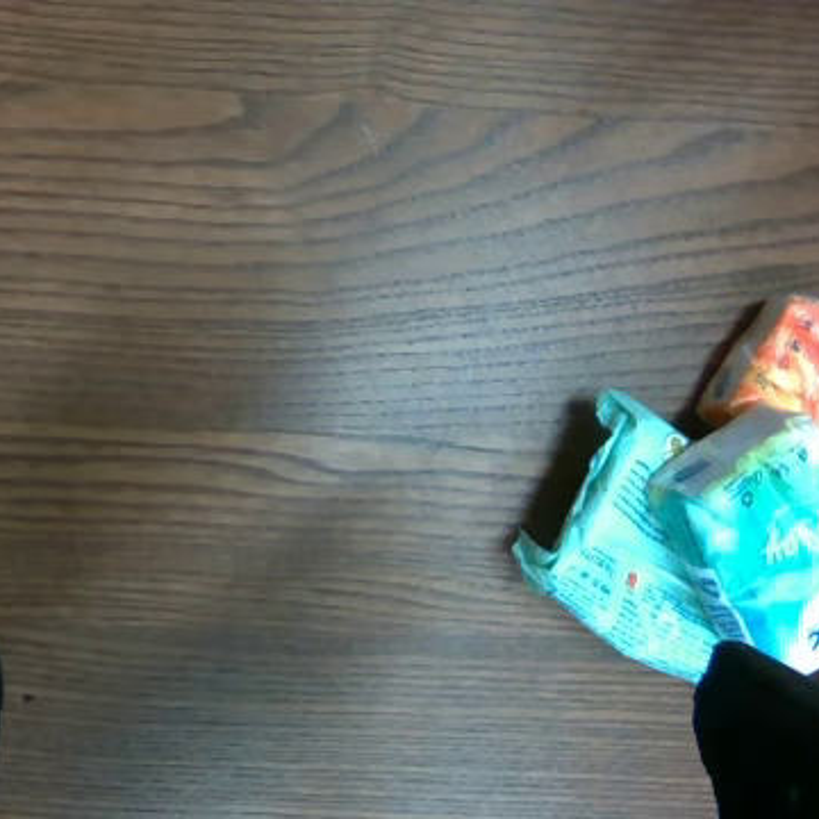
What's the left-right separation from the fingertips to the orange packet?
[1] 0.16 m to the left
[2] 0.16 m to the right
2
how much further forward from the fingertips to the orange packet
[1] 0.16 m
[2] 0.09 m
1
